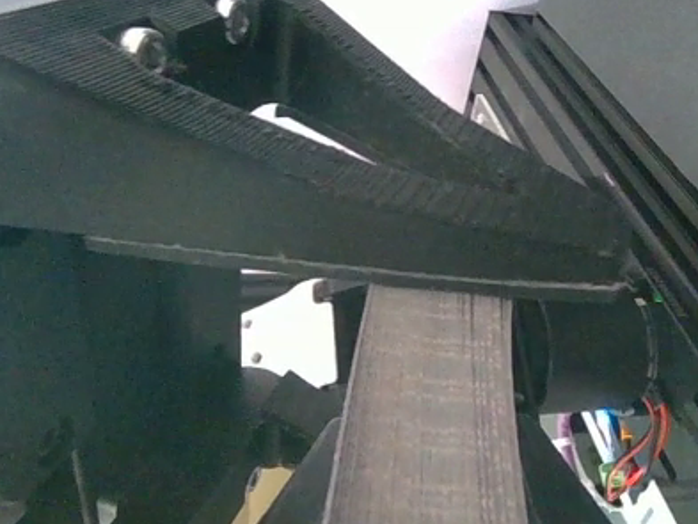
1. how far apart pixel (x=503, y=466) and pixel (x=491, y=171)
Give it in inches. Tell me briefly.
The distance is about 1.6 in.
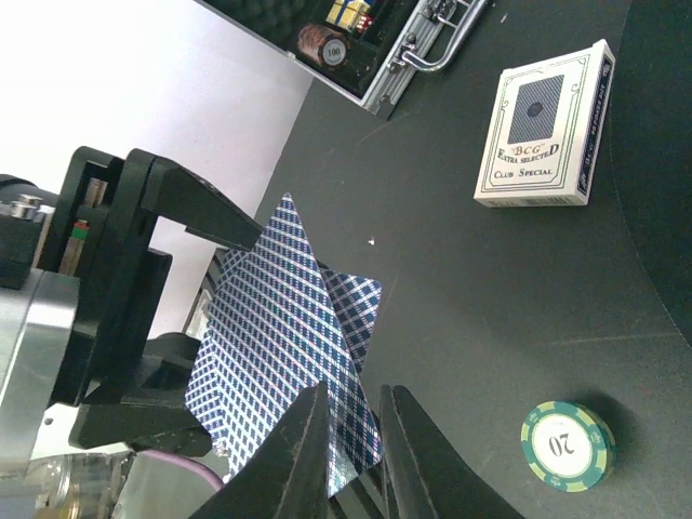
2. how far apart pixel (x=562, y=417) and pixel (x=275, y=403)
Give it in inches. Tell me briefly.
The distance is about 6.1 in.
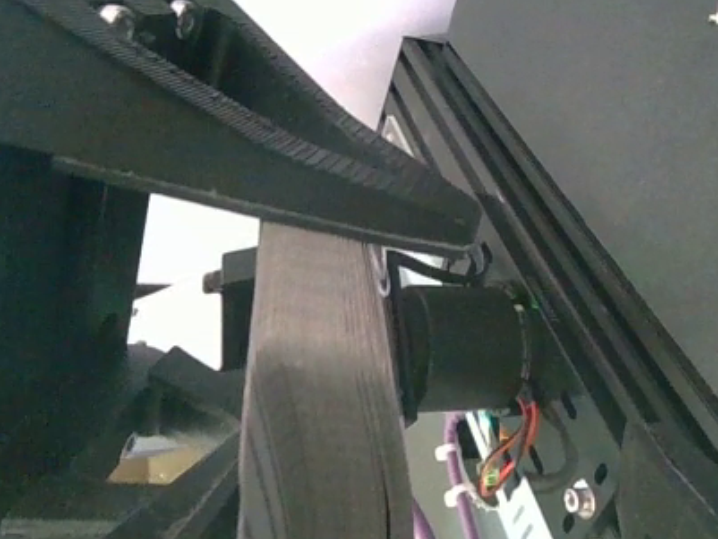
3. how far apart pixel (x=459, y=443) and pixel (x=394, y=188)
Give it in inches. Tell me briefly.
The distance is about 13.6 in.
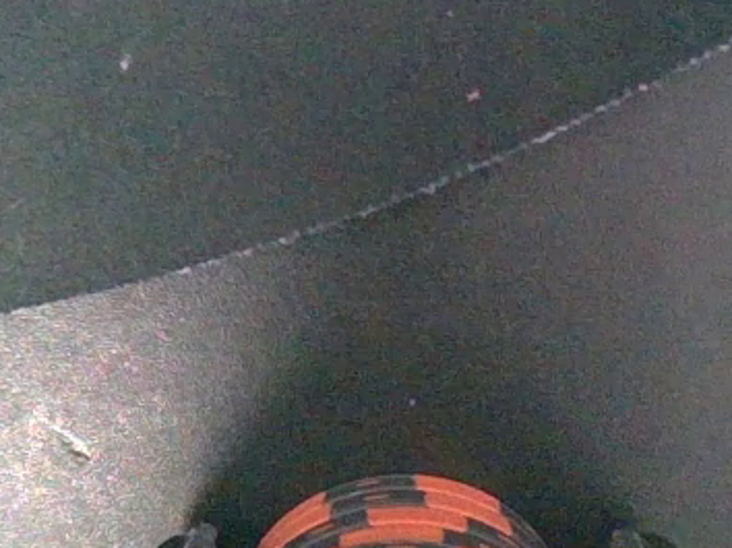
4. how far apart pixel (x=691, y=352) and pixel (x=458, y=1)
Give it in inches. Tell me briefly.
The distance is about 1.8 in.
